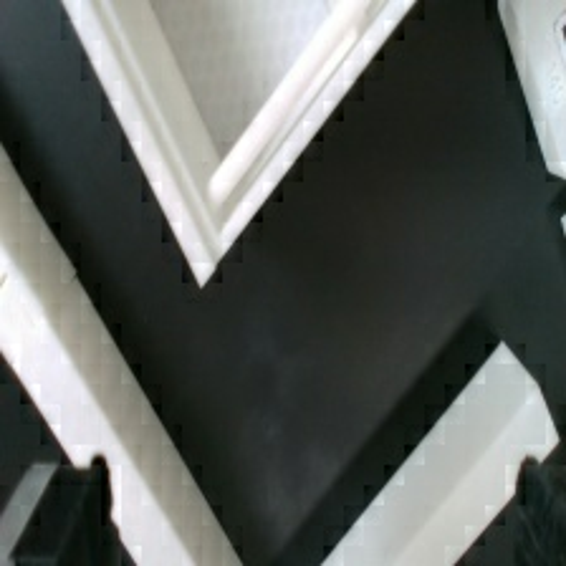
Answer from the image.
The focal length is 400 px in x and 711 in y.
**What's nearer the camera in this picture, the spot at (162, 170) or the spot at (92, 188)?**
spot at (162, 170)

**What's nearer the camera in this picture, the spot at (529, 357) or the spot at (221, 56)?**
spot at (221, 56)

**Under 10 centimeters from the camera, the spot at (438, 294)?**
no

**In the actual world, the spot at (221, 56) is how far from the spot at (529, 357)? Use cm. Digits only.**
17.6

